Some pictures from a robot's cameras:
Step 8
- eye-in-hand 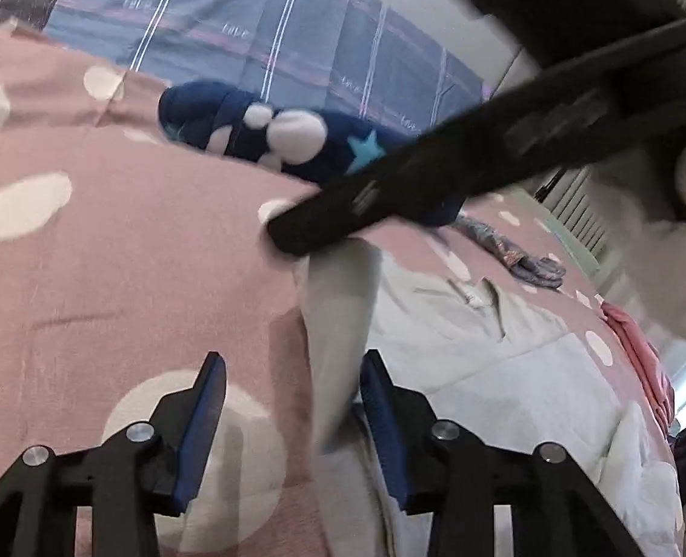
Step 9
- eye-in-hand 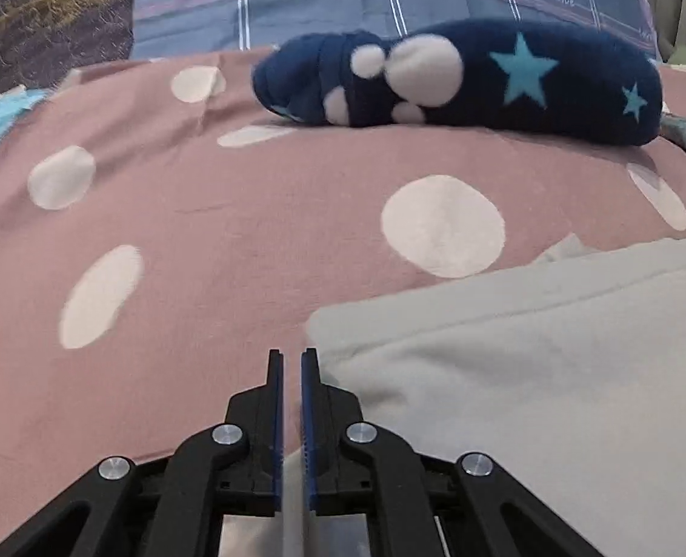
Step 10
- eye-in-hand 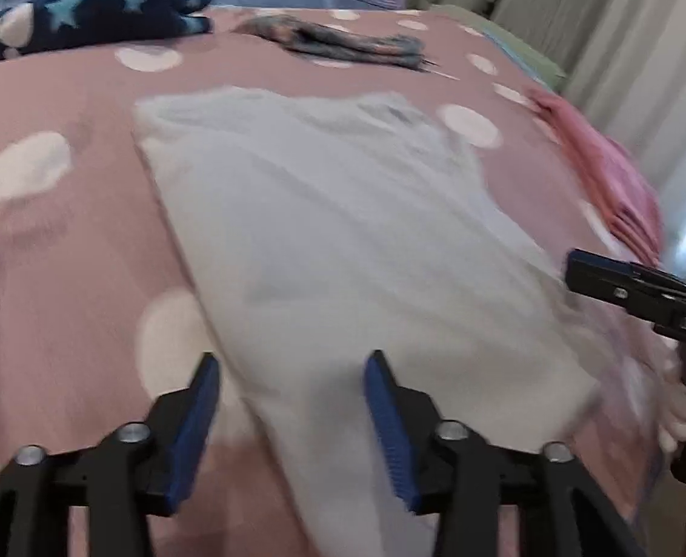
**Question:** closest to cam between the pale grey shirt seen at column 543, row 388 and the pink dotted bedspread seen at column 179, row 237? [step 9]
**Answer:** pale grey shirt

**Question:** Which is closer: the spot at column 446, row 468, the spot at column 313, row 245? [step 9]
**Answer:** spot at column 446, row 468

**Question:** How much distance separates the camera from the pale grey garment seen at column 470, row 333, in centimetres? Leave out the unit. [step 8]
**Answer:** 28.8

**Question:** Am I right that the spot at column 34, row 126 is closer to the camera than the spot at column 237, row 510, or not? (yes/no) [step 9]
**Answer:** no

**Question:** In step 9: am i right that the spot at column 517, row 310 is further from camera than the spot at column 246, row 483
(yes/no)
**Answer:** yes

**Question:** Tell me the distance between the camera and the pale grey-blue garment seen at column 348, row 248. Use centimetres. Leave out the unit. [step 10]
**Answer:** 17.8

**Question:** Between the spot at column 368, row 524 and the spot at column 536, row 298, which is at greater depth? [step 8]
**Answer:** spot at column 536, row 298

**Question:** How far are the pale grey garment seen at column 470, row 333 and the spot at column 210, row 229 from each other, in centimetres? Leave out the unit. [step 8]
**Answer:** 21.2

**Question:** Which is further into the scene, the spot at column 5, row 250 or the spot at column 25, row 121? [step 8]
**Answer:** spot at column 25, row 121

